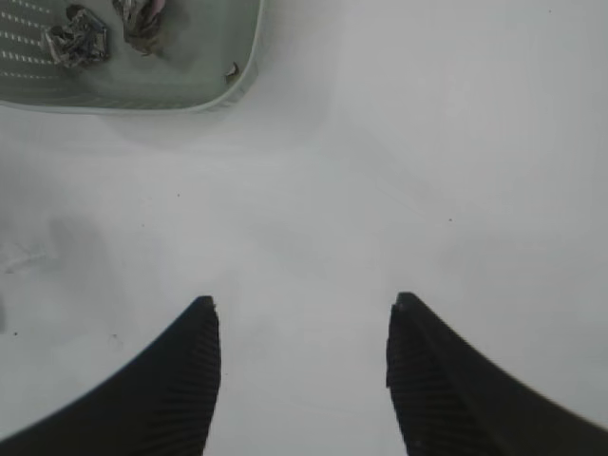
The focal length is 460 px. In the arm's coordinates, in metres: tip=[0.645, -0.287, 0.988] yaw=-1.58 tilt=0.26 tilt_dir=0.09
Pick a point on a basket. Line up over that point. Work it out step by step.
Basket: pixel (214, 35)
Where the gripper would land: (303, 200)
Gap right in the image ≈ -0.057 m
Gap up in the image ≈ 0.106 m
Image right, in the arm's axes = (cos(yaw), sin(yaw)) = (cos(-1.58), sin(-1.58)) = (-0.009, -1.000)
Image up, in the arm's axes = (-sin(yaw), cos(yaw)) = (1.000, -0.009)
Move = gap right * image right + gap up * image up = -0.057 * (-0.009, -1.000) + 0.106 * (1.000, -0.009) = (0.107, 0.056) m
Goal = tip + move = (0.645, -0.287) + (0.107, 0.056) = (0.752, -0.231) m
Length of the move = sqrt(0.107^2 + 0.056^2) = 0.121 m
Already lined up (within 0.02 m)? 0.121 >= 0.02, so no
